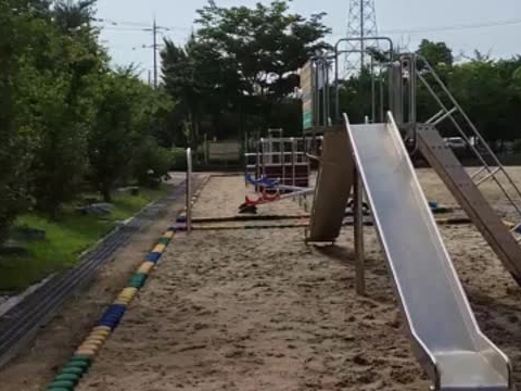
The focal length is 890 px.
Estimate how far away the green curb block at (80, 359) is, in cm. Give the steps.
Opposite edges: (70, 359), (91, 359)
True size ≈ 15.9 cm
Size in pixels = 91 − 70 = 21 px
Distance from the camera = focal length × true size ÷ size in pixels = 890 × 15.9 ÷ 21 = 673.9 cm
